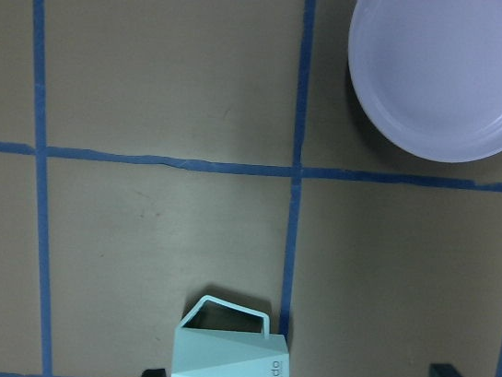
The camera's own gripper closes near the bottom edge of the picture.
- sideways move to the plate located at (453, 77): 16.4 cm to the right
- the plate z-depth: 39.7 cm
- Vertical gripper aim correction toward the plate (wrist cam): Up
